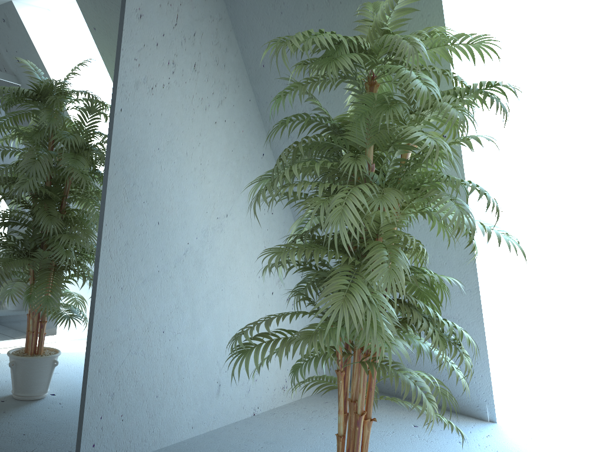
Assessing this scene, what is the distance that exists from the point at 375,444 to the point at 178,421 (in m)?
1.06

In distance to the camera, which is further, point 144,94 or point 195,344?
point 195,344

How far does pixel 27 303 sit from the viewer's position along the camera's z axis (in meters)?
1.95

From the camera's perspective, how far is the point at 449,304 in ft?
9.89

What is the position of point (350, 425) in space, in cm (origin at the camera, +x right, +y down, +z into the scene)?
(17, 71, 186)

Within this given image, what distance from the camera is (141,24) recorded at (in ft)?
7.45

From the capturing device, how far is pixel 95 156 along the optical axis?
2146mm

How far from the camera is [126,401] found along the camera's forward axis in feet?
7.64

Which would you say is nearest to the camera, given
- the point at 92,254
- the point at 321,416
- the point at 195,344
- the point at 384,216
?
the point at 384,216

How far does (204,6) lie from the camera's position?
257 centimetres

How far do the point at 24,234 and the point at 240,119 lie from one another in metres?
1.29

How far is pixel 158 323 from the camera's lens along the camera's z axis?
8.03ft

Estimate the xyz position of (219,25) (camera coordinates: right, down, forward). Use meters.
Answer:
(-0.42, -1.02, 2.66)

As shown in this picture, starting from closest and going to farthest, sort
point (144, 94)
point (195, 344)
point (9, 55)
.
1. point (9, 55)
2. point (144, 94)
3. point (195, 344)

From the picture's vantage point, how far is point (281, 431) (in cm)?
287

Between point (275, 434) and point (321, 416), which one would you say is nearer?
point (275, 434)

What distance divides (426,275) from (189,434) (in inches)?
62.8

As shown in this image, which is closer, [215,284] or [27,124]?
[27,124]

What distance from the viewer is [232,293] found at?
286 cm

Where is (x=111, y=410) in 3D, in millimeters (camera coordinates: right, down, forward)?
(-826, 800, 2264)

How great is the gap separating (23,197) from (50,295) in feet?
1.28

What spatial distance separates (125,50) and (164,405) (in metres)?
1.64

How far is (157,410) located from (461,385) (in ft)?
6.29
